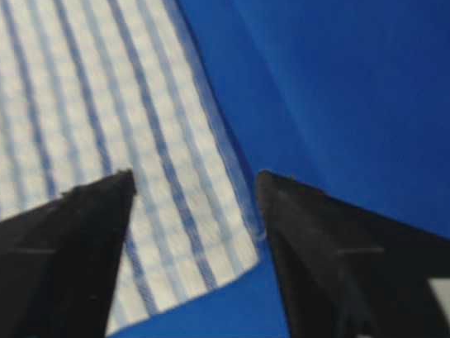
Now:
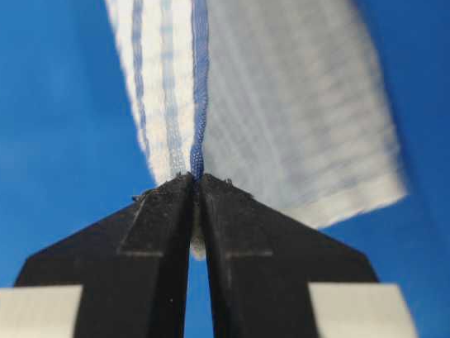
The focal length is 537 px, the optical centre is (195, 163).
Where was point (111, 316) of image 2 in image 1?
on the gripper
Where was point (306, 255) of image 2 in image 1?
on the gripper
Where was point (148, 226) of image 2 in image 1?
on the gripper
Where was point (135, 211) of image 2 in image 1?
on the gripper
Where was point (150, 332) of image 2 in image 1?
on the gripper
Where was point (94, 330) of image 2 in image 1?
on the gripper
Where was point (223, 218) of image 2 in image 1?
on the gripper
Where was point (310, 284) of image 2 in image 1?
on the gripper
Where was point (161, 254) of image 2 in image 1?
on the gripper
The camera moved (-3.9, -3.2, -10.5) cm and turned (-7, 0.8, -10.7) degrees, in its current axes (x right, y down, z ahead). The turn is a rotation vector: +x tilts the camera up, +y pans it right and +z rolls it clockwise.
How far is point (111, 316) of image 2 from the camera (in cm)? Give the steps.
Same point in image 1: it moves with the camera, so can't triangulate
Depth by eye ≈ 7.7 cm
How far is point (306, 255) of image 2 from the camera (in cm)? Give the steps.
Same point in image 1: it moves with the camera, so can't triangulate
Depth by eye ≈ 8.6 cm
